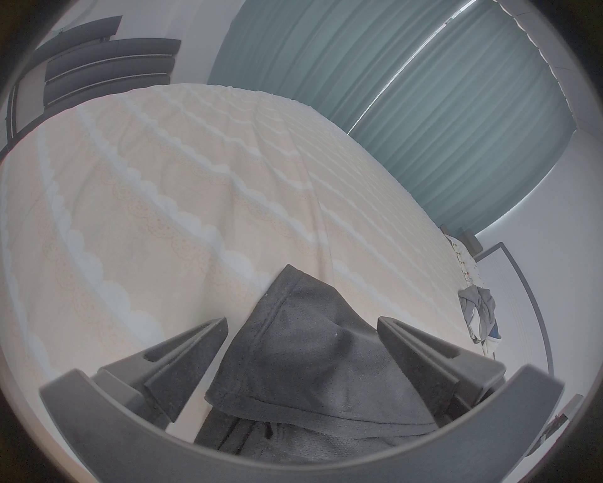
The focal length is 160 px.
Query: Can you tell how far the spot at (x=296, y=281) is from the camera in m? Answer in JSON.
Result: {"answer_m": 0.135}
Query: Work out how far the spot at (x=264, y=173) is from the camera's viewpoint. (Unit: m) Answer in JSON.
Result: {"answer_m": 0.202}
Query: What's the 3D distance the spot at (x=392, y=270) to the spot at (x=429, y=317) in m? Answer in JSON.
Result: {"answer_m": 0.133}
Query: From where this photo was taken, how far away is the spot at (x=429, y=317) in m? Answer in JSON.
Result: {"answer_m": 0.245}
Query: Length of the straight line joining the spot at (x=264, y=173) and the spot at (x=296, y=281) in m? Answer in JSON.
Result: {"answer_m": 0.147}
